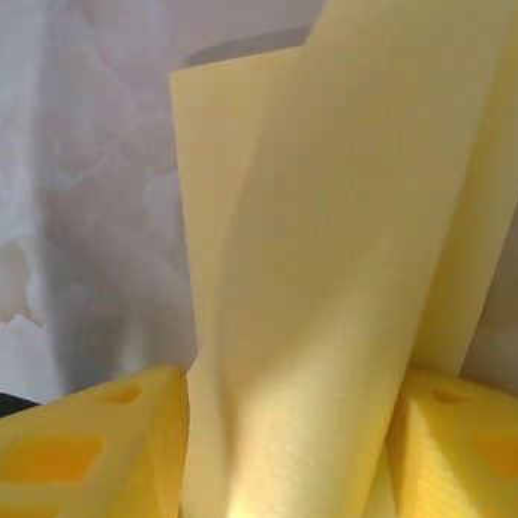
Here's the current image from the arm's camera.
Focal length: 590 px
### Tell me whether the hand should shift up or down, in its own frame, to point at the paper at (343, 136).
Up.

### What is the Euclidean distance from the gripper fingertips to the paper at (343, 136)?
Around 0.042 m.

